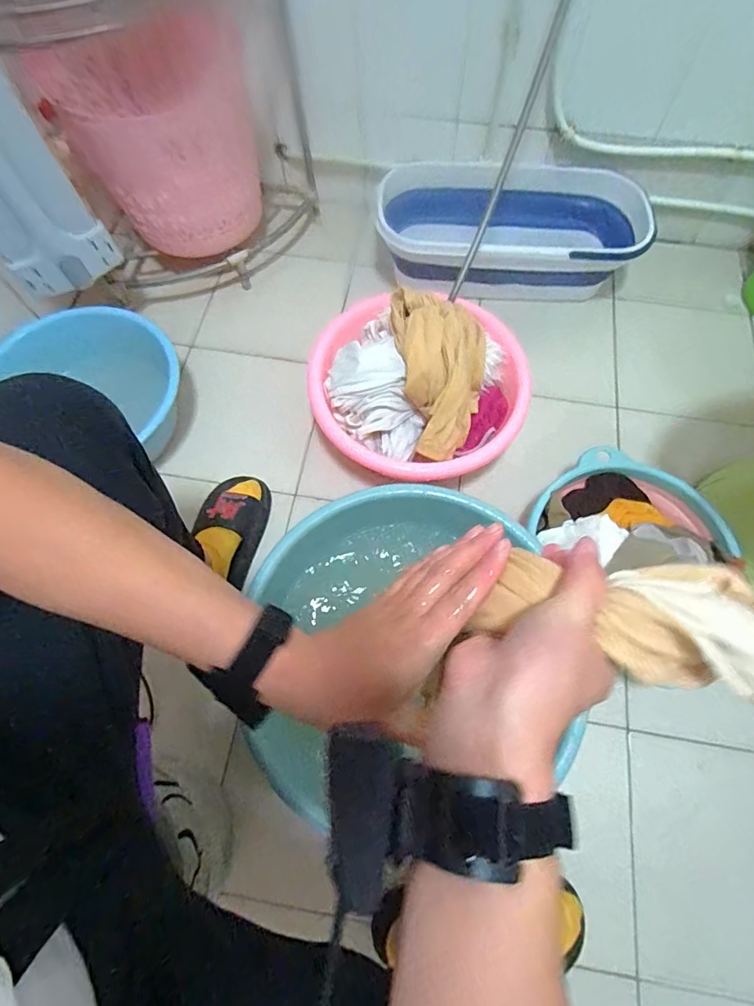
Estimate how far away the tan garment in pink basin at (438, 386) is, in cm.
76.6
